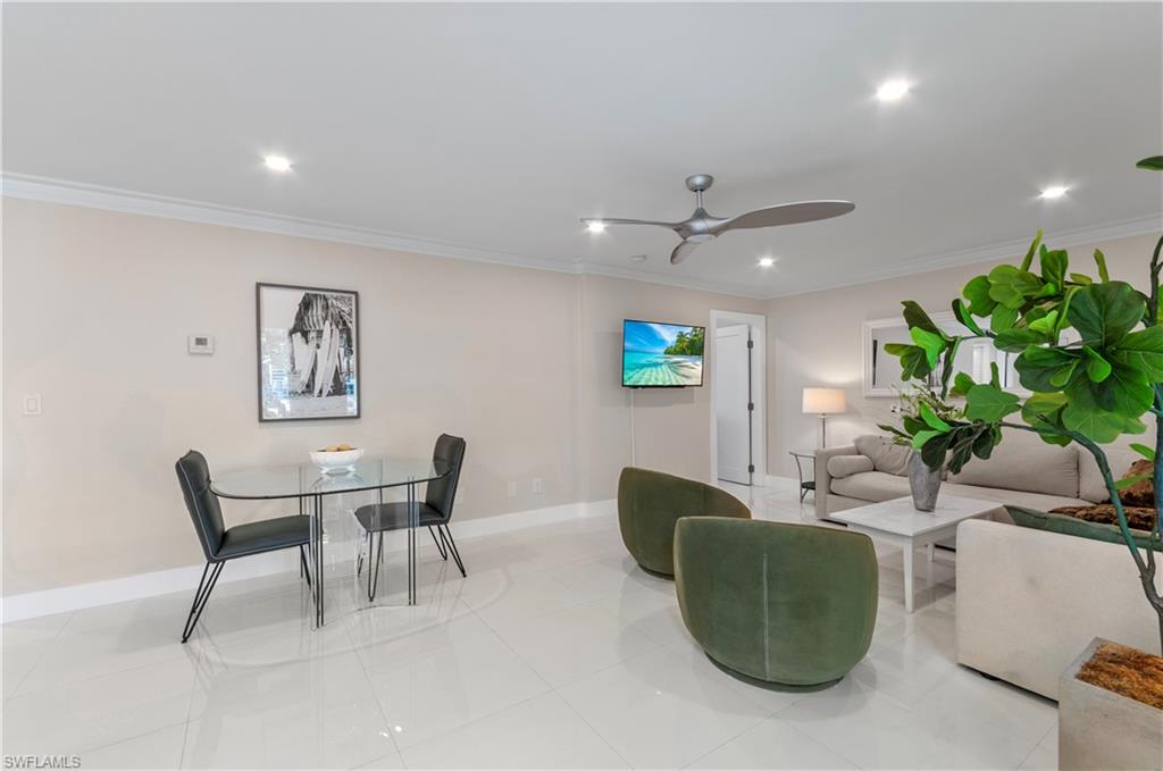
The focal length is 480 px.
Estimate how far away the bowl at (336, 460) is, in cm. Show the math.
Edges: (310, 459), (362, 456)
True span ≈ 33.1 cm
Apparent span = √((362 − 310)² + (459 − 456)²) = 52 px
Distance = focal length × true span / apparent span = 480 × 33.1 / 52 = 305.5 cm
